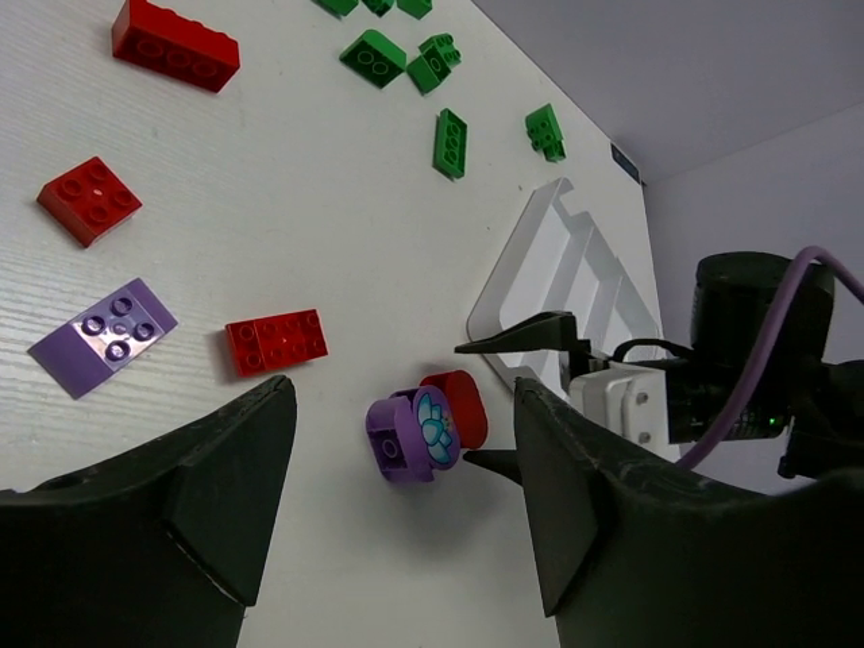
The physical width of the purple brick @ x=100, y=340 comes out to 3.2 cm.
